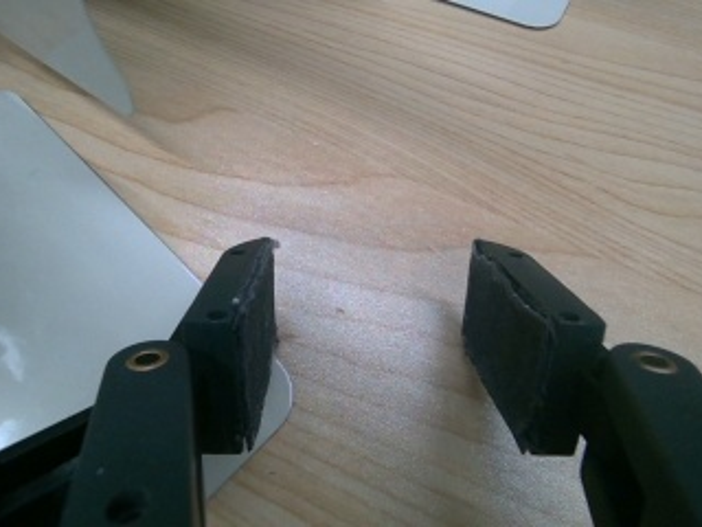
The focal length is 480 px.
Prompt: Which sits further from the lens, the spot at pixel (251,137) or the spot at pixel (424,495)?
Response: spot at pixel (251,137)

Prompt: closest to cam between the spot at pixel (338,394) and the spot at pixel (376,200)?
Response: spot at pixel (338,394)

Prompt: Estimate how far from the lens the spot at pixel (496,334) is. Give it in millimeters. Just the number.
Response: 83

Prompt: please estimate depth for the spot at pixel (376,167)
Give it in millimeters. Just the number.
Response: 134

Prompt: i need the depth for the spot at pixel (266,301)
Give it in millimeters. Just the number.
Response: 88

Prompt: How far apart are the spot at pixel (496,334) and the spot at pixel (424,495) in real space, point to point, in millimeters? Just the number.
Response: 36

